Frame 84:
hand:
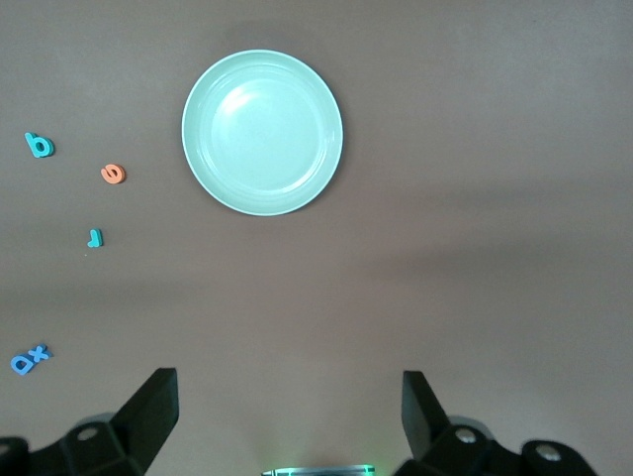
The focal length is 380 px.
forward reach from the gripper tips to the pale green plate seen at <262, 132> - 35 centimetres.
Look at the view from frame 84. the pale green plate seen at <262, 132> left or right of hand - Left.
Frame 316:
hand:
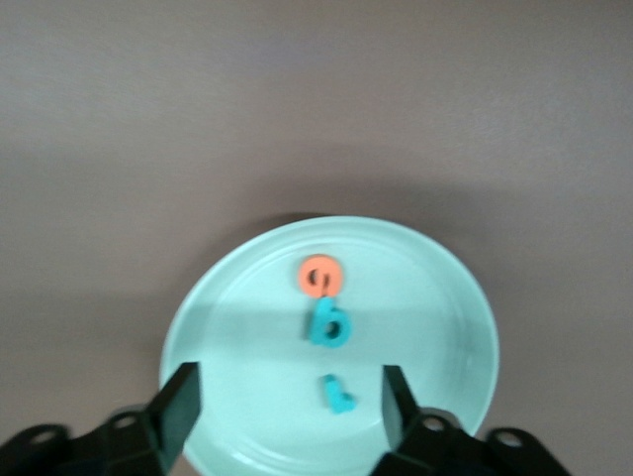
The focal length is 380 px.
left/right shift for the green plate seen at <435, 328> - Right: 9 centimetres.
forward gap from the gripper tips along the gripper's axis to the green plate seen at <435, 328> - 8 centimetres.
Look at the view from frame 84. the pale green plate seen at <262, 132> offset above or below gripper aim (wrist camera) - Up: 16 centimetres.
